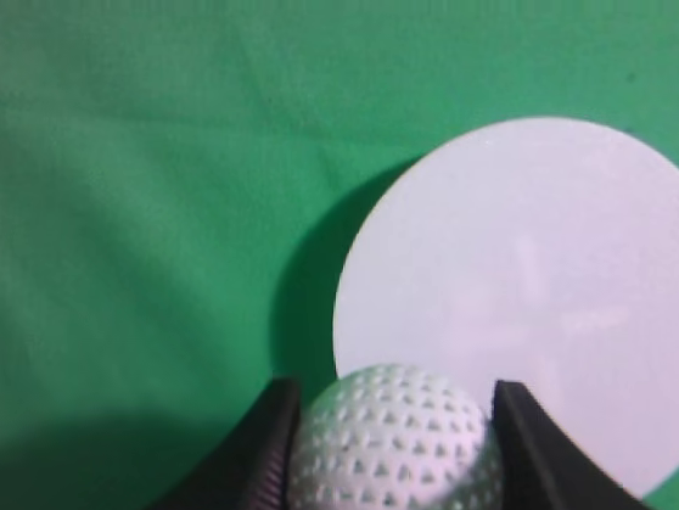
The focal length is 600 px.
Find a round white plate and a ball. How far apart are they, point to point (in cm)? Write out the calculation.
Round white plate: at (560, 279), depth ≈ 17.8 cm
Ball: at (396, 469), depth ≈ 8.8 cm
Offset across the image ≈ 5.6 cm
Depth offset = 17.8 − 8.8 = 9.0 cm
Straight-line distance = √(offset across the image² + depth offset²) = √(5.6² + 9.0²) = 10.6 cm
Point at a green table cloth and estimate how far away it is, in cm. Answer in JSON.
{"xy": [145, 218], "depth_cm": 20.0}
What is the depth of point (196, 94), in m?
0.197
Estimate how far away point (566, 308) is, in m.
0.177
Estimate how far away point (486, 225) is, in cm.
18.0
